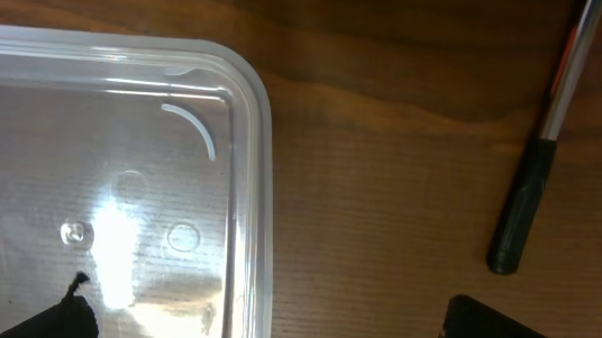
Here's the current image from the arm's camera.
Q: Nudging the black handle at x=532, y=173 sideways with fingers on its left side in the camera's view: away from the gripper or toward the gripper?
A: Away from the gripper
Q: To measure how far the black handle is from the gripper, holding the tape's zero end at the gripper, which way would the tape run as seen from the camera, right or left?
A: Right
